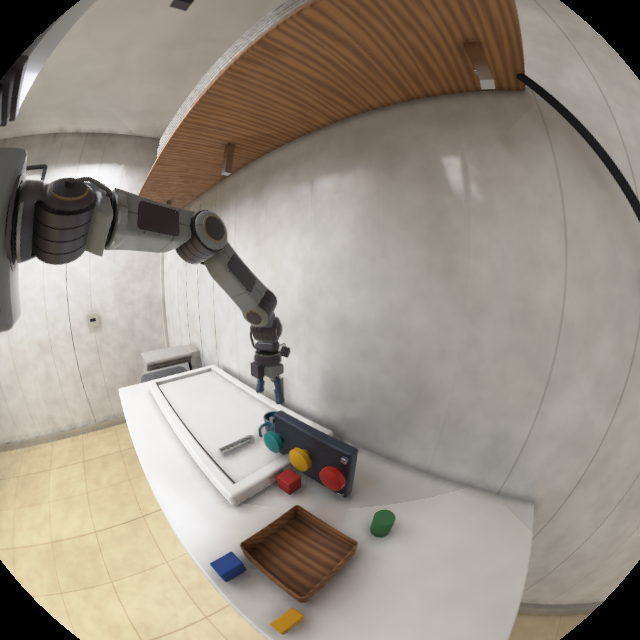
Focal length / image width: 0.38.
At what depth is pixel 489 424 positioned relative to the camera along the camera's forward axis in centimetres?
47.5

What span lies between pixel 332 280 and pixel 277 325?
0.879 ft

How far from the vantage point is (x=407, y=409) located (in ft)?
2.07

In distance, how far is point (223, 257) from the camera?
41.8cm

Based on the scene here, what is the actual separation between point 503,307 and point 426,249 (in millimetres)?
237

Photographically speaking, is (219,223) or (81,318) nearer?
(219,223)

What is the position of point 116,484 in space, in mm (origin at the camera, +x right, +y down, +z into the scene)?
(-1517, 1227, 1028)

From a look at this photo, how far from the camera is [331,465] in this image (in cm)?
54.2

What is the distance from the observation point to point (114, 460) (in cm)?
124.7

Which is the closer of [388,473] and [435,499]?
[435,499]

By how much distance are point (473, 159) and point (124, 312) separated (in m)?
2.64

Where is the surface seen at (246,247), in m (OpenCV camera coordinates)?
(-0.333, -0.328, 1.023)

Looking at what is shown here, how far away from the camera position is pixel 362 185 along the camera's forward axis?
24.60 inches

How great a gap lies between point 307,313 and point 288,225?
0.33 metres

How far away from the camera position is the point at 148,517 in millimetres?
882

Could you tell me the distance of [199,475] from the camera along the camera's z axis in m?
0.56

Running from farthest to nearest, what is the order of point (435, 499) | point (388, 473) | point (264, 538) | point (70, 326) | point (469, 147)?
point (70, 326)
point (388, 473)
point (435, 499)
point (469, 147)
point (264, 538)

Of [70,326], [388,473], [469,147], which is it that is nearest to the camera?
[469,147]

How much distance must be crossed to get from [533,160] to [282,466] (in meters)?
1.04

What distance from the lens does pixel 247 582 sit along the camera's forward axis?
0.26 meters

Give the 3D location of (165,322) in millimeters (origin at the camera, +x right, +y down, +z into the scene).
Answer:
(-1589, 26, 2129)

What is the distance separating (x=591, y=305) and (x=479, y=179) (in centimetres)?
39.8

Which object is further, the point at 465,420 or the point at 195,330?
the point at 195,330
